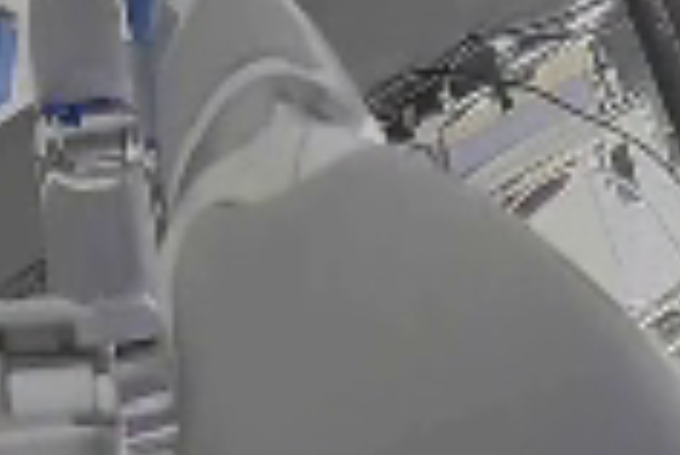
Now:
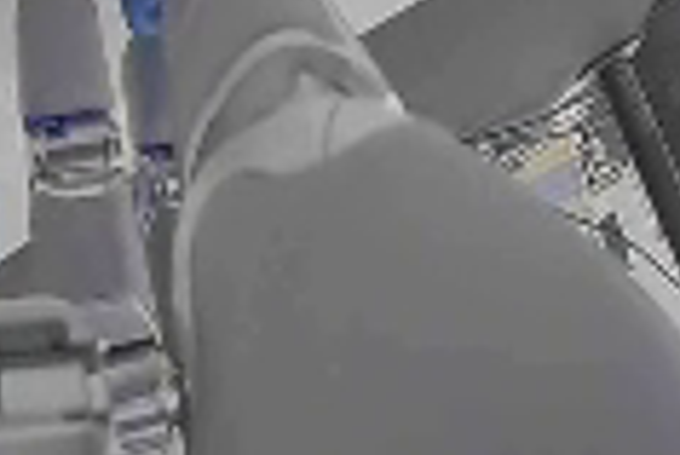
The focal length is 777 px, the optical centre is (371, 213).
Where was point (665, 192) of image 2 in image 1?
out of view
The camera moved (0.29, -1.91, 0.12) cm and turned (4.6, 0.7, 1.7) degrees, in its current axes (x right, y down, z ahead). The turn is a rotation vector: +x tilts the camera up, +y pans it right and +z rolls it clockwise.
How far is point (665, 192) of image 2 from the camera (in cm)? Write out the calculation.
In image 1: out of view, so can't triangulate
Estimated depth ≈ 57.8 cm
